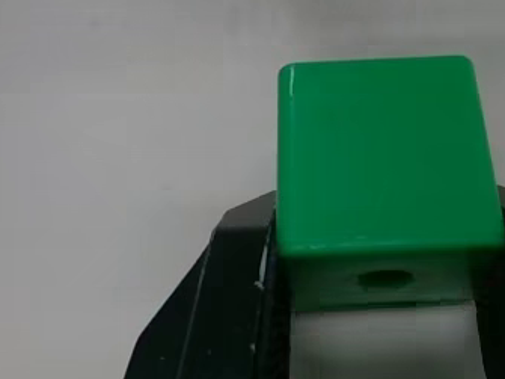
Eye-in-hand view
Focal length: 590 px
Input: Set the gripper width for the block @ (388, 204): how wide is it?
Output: Roughly 2.7 cm.
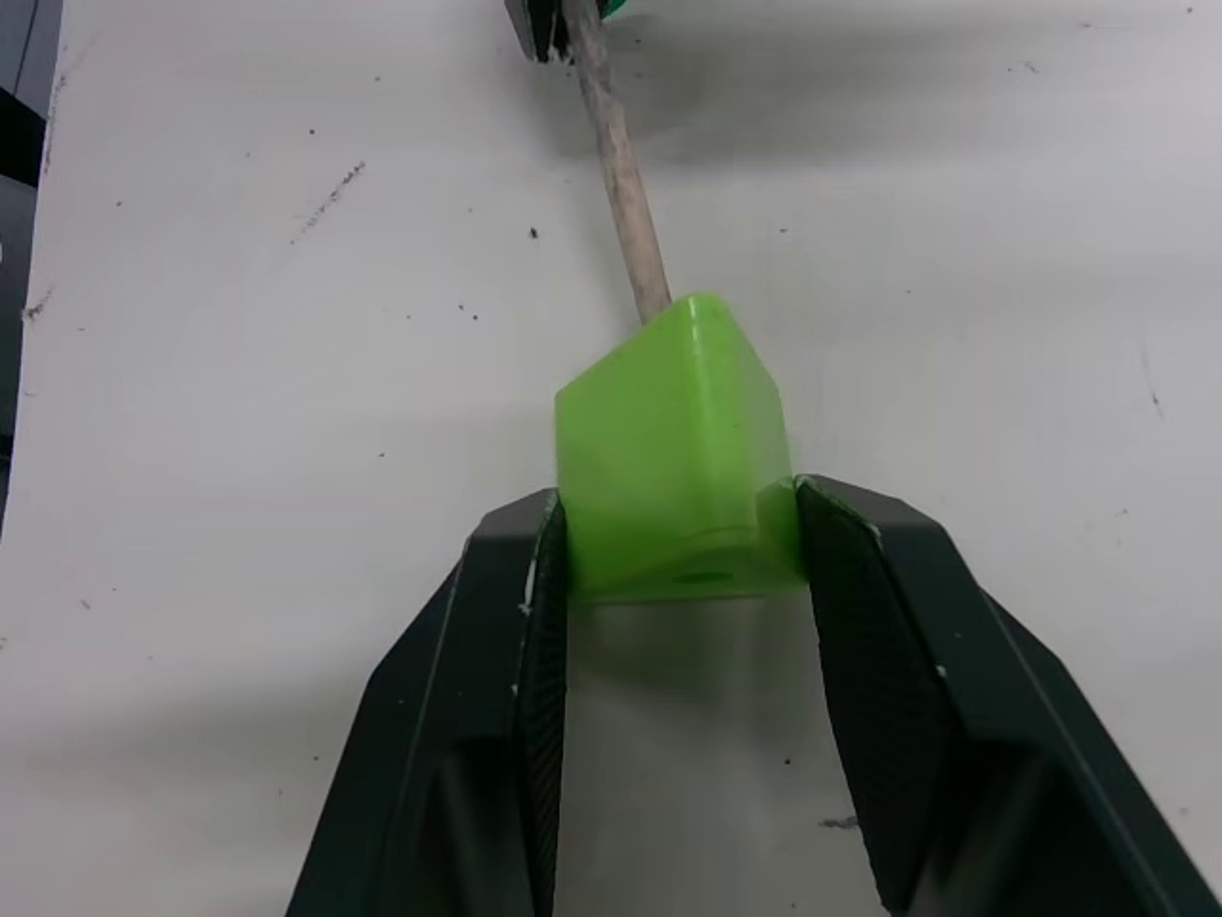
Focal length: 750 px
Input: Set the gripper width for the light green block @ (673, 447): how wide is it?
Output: Roughly 2.9 cm.
